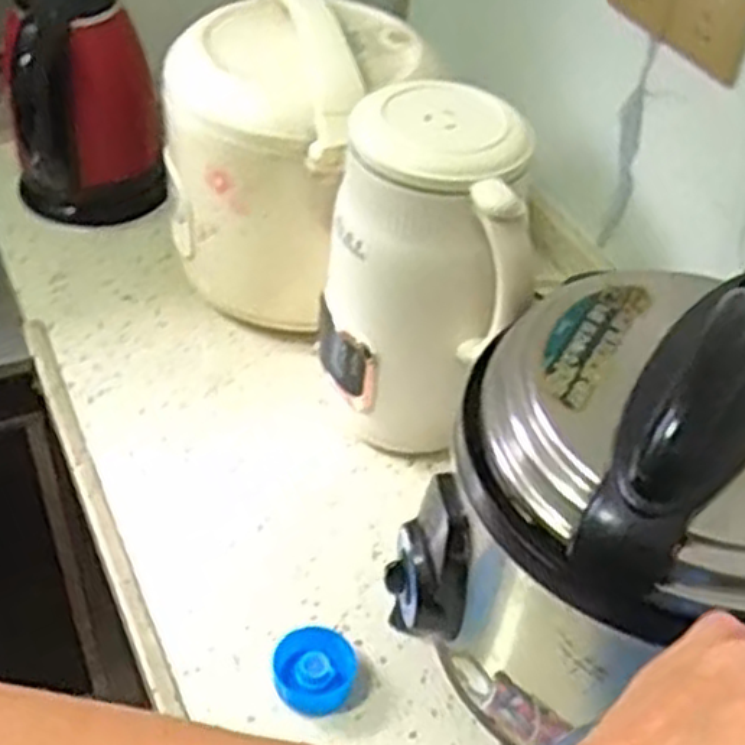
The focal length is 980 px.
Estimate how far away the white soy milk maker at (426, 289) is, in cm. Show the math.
Opposite edges: (457, 82), (404, 454)
Real size ≈ 29.9 cm
Size in pixels = √((457 − 404)² + (454 − 82)²) = 376 px
Depth = focal length × real size ÷ size in pixels = 980 × 29.9 ÷ 376 = 77.9 cm
